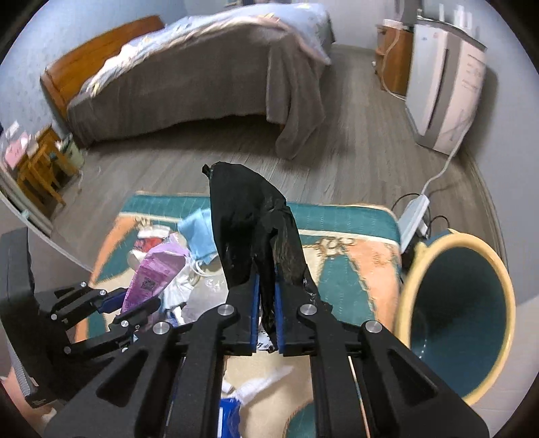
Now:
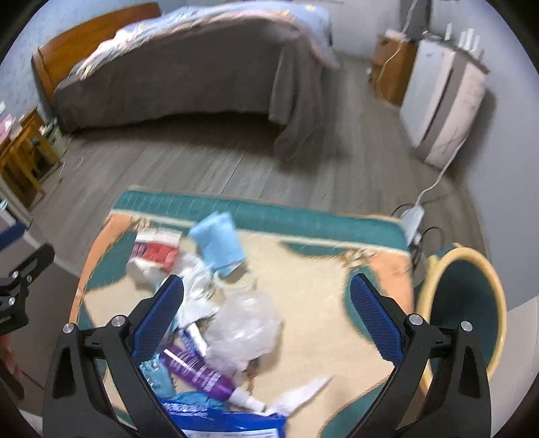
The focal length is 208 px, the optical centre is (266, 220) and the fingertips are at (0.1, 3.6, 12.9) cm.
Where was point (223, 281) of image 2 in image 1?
[207, 269]
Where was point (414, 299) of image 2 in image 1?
[399, 289]
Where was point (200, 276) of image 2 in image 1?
[186, 264]
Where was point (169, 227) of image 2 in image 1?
[165, 225]
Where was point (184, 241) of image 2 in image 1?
[176, 235]
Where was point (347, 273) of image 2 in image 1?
[322, 261]
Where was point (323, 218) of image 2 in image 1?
[300, 209]
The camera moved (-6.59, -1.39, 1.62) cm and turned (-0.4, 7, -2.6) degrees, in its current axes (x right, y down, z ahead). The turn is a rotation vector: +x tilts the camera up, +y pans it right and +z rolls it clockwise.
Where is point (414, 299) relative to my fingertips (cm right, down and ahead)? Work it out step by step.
In image 1: (399, 289)
Lens distortion: too large to triangulate
Depth by eye ≈ 21.9 cm
Right of the camera ≈ 20.6 cm
Down from the camera ≈ 11.0 cm
Offset = (right, down, depth) − fingertips = (20.6, 11.0, 21.9) − (0.1, 3.6, 12.9) = (20.5, 7.4, 9.0) cm
Between the fingers? no
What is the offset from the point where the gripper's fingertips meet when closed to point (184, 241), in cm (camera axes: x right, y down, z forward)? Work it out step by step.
In image 1: (176, 235)
Lens distortion: small
Without the rotation = (176, 235) rotated by (0.4, -7, 2.6) degrees = (143, 229)
Disparity in x = 143 − 184 = -41 px
Pixels from centre = 143 − 266 = -123 px
Depth = (focal length × move right − pixels from centre × move ahead) ÷ disparity = (208 × (-6.59) − (-123) × 1.62) ÷ (-41) = (-1370.72 − (-199.26)) ÷ (-41) = -1171.46 ÷ (-41) = 28.6 cm
Right of the camera ≈ -12.1 cm
Down from the camera ≈ 3.0 cm
Offset = (right, down, depth) − fingertips = (-12.1, 3.0, 28.6) − (0.1, 3.6, 12.9) = (-12.2, -0.6, 15.7) cm
Between the fingers? no
